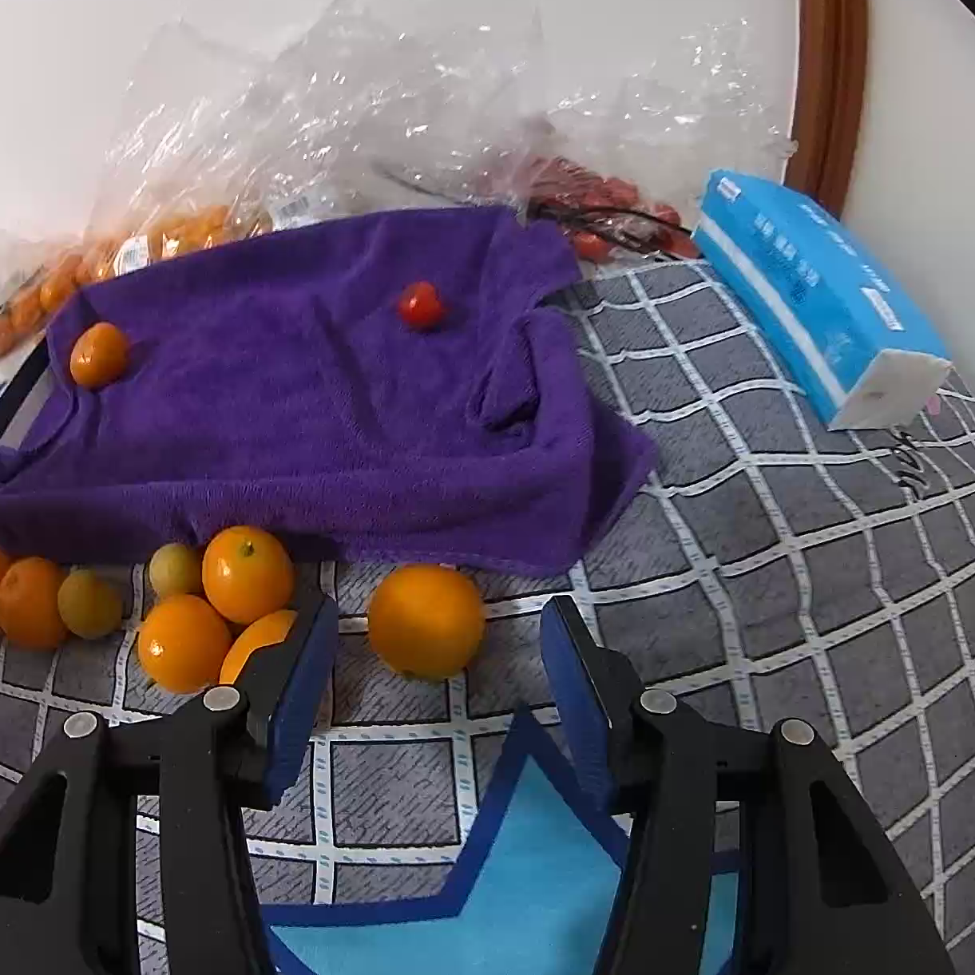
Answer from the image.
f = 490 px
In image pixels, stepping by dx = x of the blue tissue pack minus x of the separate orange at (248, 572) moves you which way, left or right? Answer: right
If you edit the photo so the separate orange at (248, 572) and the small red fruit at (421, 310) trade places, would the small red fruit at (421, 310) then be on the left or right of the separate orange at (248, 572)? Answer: left
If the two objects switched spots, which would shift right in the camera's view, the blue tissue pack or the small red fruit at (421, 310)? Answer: the small red fruit
